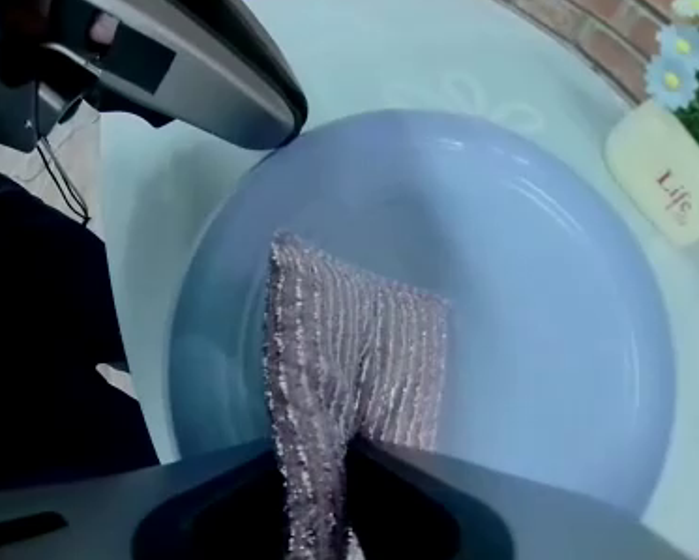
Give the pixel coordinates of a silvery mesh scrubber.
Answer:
[360, 341]

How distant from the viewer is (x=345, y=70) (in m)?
0.213

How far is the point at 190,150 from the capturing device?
6.80 inches

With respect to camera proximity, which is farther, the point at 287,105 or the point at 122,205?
the point at 122,205

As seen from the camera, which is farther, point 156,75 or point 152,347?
point 152,347

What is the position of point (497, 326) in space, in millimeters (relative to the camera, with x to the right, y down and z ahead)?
(76, 23, 135)

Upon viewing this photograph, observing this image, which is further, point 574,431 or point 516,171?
point 516,171

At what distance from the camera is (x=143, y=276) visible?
5.48 inches

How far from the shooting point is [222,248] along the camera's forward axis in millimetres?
114

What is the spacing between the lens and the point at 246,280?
0.120 meters

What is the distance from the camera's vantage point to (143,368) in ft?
0.396

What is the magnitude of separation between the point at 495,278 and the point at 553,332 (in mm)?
43

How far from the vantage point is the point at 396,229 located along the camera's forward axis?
151 millimetres

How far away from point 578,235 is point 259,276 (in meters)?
0.180

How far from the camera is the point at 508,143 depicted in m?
0.147

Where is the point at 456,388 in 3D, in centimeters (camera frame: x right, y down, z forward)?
(5.1, 5.0, 12.4)

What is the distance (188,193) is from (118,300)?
7.8cm

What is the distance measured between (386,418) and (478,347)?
6.0cm
